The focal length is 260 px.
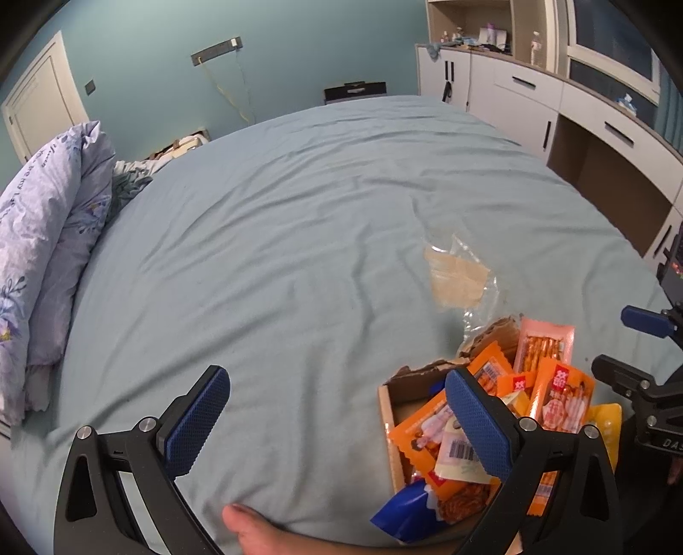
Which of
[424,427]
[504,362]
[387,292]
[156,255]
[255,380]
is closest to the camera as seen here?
[424,427]

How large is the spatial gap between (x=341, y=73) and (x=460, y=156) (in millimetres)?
1370

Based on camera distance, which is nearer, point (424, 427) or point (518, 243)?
point (424, 427)

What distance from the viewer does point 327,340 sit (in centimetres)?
27.8

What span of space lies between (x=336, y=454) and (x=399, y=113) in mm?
860

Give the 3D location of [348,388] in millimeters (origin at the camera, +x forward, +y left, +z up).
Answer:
(245, -10, -96)

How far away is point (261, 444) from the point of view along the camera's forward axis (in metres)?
0.22

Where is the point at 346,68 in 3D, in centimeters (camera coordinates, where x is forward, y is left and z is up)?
(123.9, -5.6, 141.6)

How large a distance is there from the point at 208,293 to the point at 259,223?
0.15 metres

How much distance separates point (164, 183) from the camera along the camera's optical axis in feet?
2.11

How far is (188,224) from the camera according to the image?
17.88 inches

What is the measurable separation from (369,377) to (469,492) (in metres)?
0.15

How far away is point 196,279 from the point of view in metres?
0.36

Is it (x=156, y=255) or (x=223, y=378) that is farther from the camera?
(x=156, y=255)

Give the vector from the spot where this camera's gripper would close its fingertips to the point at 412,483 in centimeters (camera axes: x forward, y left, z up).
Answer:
(0.3, -4.9, -9.3)

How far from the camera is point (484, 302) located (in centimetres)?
16.9

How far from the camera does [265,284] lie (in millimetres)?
334

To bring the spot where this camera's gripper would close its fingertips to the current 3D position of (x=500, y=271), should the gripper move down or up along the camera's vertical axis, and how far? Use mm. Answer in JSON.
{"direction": "up", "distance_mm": 58}

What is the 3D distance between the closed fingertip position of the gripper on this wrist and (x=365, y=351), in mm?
140

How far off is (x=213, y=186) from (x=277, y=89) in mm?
1239

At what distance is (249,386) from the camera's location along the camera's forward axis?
0.26m

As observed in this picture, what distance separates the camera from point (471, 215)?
358 millimetres

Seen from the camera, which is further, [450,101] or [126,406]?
[450,101]

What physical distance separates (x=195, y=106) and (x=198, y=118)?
90 mm

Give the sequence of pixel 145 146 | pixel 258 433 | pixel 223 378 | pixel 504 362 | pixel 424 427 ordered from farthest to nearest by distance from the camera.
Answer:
pixel 145 146 → pixel 258 433 → pixel 504 362 → pixel 424 427 → pixel 223 378

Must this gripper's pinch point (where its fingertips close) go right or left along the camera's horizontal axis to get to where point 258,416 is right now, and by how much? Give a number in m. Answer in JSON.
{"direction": "left", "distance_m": 0.080}

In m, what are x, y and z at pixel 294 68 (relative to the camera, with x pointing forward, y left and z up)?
(1.172, 0.269, 1.359)
